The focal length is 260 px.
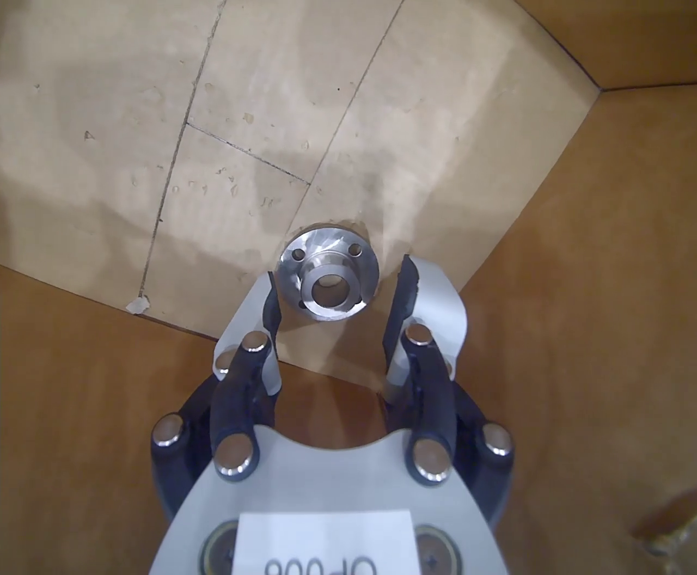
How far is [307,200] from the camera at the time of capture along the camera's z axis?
0.143 m

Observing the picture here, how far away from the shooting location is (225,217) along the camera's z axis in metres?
0.144

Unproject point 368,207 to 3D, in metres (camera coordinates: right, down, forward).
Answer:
(0.017, -0.039, 0.147)

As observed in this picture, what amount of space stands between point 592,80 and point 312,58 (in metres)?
0.151

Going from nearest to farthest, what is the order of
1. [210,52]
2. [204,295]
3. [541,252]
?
[210,52]
[541,252]
[204,295]

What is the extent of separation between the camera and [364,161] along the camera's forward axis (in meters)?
0.137

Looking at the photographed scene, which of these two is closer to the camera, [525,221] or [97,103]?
[97,103]

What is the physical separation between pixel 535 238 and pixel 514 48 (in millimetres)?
97

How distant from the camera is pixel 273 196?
14.1cm

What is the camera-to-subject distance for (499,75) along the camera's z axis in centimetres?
12.3

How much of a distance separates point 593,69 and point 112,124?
24.6 centimetres

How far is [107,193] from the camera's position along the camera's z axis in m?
0.134

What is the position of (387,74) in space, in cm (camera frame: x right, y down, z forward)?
(2.4, -9.7, 12.0)

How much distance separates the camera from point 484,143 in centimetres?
13.7

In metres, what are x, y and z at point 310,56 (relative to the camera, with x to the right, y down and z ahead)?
(-0.013, -0.102, 0.116)

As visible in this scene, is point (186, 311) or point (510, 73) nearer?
point (510, 73)

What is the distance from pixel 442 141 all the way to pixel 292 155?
0.261 ft

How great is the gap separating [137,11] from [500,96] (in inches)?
6.94

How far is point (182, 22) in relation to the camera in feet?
0.351

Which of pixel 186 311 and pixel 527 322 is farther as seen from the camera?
pixel 186 311

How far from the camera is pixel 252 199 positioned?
0.141 meters

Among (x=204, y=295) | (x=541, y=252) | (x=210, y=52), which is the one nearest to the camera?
(x=210, y=52)

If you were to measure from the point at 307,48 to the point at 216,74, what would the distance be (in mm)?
44
